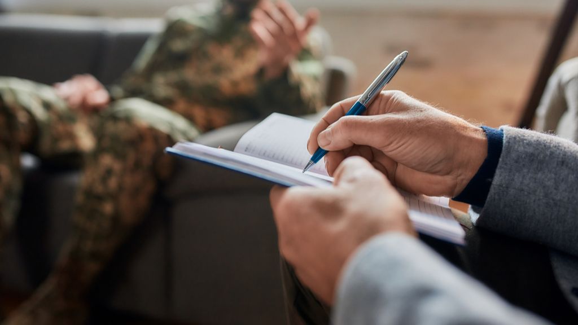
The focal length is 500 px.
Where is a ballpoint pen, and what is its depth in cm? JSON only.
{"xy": [366, 98], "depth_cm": 42.9}
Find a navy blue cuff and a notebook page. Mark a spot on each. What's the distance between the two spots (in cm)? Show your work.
Navy blue cuff: at (484, 170), depth ≈ 41.5 cm
Notebook page: at (250, 165), depth ≈ 36.1 cm
Gap in the image plane ≈ 19.1 cm
Depth gap = 41.5 − 36.1 = 5.4 cm
Distance = √(gap in the image plane² + depth gap²) = √(19.1² + 5.4²) = 19.8 cm
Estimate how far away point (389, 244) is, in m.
0.26
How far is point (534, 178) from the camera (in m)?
0.40
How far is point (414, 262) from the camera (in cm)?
25.4
